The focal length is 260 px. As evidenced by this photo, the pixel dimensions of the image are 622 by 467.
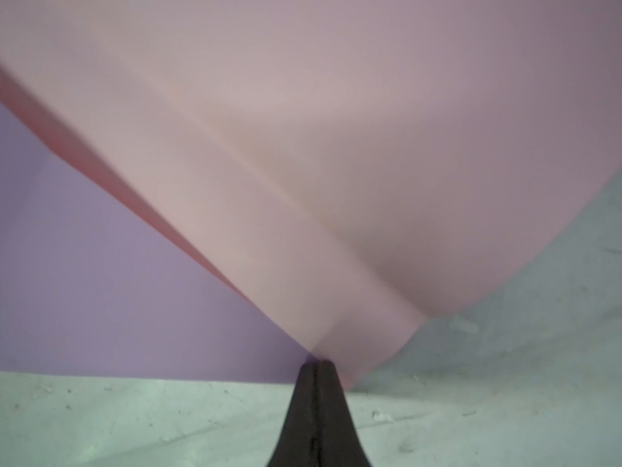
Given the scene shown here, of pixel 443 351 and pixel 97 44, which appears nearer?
pixel 97 44

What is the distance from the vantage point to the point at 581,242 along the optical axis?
0.232 ft

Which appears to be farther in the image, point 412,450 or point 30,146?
point 412,450

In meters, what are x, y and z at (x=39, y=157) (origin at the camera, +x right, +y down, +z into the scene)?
(-0.078, -0.021, 0.076)

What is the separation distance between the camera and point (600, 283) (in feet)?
0.24

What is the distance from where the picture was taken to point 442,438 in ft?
0.33

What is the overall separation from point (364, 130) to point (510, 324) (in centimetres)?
7.2

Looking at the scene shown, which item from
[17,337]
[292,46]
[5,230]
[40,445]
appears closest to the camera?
[292,46]

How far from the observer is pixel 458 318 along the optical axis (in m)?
0.08

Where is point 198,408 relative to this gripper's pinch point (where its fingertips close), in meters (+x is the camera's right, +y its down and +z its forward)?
(-0.047, 0.020, 0.015)

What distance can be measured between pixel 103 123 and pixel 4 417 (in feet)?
0.51

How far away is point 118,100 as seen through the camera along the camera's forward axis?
0.223 ft

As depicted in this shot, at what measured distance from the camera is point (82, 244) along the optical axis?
0.09 m

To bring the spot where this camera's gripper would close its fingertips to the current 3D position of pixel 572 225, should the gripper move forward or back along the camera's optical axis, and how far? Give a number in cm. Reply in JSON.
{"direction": "back", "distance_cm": 2.6}

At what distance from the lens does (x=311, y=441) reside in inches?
2.48

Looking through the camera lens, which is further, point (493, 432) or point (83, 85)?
point (493, 432)

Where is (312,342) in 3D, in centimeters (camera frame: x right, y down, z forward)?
(0.0, 3.5, 9.1)

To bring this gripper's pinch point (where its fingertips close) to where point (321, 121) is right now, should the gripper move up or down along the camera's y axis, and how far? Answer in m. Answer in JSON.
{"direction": "up", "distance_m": 0.075}

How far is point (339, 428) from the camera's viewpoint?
6.5cm

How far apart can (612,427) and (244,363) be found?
0.425ft

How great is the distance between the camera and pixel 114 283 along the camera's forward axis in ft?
0.30

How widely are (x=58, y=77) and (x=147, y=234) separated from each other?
1.72 inches

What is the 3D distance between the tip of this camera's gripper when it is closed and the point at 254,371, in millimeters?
22

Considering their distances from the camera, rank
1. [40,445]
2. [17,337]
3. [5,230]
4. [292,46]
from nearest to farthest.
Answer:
[292,46] < [5,230] < [17,337] < [40,445]

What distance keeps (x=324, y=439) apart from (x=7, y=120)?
0.12 metres

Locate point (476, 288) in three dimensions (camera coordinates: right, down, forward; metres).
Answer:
(0.050, 0.015, 0.078)
